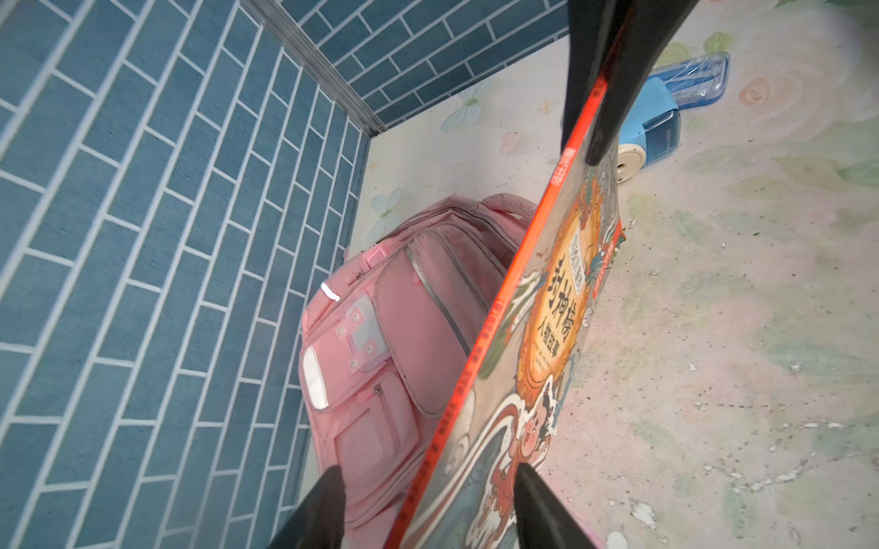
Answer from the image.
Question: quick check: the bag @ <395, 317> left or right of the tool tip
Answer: My answer: left.

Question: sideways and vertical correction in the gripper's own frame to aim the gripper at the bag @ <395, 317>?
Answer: You'd move 0.041 m to the left and 0.128 m down.

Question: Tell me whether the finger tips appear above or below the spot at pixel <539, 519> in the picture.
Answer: In the picture, the finger tips are above the spot at pixel <539, 519>.

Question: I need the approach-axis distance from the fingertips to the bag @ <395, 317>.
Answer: 0.316 m or so.

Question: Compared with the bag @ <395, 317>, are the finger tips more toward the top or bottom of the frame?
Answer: The finger tips are nearer the bottom of the frame than the bag @ <395, 317>.

